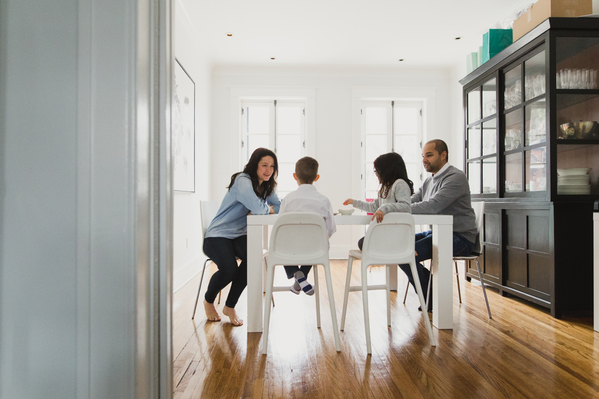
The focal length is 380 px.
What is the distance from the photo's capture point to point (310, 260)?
1.92 m

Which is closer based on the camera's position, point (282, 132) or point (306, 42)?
point (306, 42)

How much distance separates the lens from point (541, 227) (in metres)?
2.62

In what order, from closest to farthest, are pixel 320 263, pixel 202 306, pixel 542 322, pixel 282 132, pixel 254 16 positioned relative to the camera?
pixel 320 263 → pixel 542 322 → pixel 202 306 → pixel 254 16 → pixel 282 132

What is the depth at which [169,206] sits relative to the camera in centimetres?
92

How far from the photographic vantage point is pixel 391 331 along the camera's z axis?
2.20 metres

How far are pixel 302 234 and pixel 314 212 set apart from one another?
0.17 meters

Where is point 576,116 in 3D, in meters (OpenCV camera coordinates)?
(1.90, -0.57, 2.57)

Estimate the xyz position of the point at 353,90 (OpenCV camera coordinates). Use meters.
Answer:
(0.74, -1.50, 5.12)

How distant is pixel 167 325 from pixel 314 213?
108 centimetres

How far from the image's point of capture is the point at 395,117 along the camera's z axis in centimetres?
529

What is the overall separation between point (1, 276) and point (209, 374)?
1.05m

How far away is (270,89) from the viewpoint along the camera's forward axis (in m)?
5.07

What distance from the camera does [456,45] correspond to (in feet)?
14.5

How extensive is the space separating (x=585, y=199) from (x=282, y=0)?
9.42 feet

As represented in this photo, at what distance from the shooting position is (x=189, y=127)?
384cm

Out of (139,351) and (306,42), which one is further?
(306,42)

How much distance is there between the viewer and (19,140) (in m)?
0.80

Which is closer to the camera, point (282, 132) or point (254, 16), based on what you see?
point (254, 16)

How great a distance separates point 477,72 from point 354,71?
192cm

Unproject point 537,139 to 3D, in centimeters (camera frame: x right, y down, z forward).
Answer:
(173, -44, 272)

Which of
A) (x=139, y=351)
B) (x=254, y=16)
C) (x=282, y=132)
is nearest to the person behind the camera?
(x=139, y=351)

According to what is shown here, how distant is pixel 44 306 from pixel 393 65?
16.4 feet
